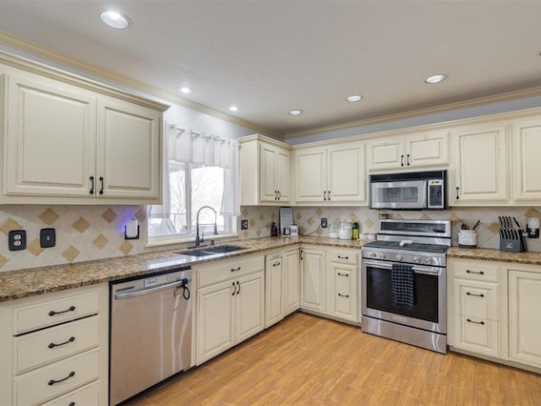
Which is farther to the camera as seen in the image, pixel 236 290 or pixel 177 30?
pixel 236 290

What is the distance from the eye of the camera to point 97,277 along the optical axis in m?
1.79

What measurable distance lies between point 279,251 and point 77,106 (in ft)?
7.86

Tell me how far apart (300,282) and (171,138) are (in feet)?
7.72

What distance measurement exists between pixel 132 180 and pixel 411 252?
270cm

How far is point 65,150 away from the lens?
1.90 meters

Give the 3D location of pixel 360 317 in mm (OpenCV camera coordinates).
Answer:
(1012, 1300, 3331)

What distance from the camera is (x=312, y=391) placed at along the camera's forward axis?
2.21m

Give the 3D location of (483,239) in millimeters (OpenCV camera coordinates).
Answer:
(2248, 389, 3171)

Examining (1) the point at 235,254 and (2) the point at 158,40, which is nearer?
(2) the point at 158,40

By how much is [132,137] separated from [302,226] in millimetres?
2852

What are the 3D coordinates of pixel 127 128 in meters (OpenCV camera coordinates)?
(-1.14, -0.59, 2.25)

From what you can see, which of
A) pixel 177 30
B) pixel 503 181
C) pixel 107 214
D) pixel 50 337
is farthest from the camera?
pixel 503 181

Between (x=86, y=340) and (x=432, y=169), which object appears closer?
(x=86, y=340)

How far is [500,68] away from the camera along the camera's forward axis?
251 cm

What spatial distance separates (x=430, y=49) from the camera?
7.15 feet

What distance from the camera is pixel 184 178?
3.09 metres

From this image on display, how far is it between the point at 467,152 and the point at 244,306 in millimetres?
2738

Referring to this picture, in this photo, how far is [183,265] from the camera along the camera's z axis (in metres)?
2.29

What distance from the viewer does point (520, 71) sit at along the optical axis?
258 centimetres

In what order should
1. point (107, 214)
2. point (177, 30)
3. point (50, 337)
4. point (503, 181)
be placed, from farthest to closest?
point (503, 181) → point (107, 214) → point (177, 30) → point (50, 337)

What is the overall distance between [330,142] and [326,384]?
2.77 metres

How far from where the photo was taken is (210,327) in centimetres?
253
